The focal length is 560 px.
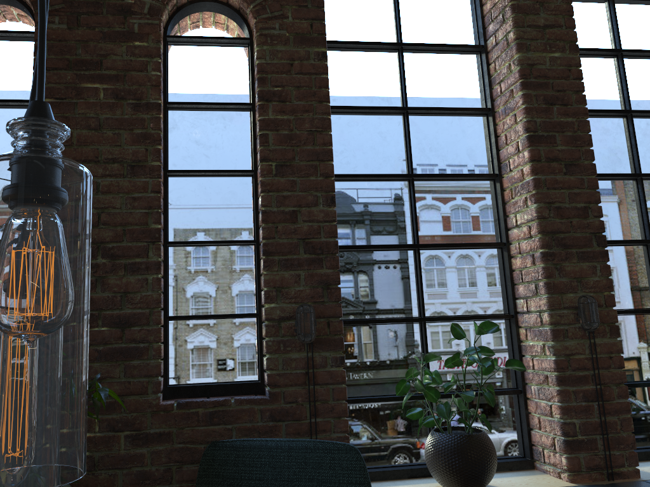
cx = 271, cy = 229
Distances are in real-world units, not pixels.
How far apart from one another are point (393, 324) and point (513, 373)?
62 centimetres

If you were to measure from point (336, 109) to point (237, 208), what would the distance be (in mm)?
722

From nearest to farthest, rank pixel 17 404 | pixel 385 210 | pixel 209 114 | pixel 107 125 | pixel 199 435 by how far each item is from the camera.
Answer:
1. pixel 17 404
2. pixel 199 435
3. pixel 107 125
4. pixel 209 114
5. pixel 385 210

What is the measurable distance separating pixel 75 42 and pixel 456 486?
7.77ft

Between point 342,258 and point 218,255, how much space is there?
1.97ft

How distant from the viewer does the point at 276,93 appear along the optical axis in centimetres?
240

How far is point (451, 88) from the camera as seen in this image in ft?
9.31

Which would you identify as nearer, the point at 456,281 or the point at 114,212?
the point at 114,212

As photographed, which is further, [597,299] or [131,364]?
[597,299]

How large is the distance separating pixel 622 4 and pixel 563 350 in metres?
2.01

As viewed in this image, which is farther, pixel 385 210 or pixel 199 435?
pixel 385 210

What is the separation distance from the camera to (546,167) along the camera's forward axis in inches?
98.3

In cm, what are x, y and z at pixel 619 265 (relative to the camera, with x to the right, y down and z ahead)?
(172, 18, 278)

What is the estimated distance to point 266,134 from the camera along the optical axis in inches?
93.0

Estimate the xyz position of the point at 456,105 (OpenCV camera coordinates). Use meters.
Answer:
(0.93, -0.62, 2.82)

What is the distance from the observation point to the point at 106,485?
2041mm

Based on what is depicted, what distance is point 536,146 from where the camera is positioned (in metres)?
2.51

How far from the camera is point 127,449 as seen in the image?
2.07 metres

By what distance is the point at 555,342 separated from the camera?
2.37m

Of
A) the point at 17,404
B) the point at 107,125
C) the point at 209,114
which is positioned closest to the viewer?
the point at 17,404

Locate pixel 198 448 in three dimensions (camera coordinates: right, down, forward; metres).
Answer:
(-0.27, 0.83, 2.10)

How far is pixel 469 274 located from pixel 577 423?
759mm

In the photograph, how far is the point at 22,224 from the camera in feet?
1.20
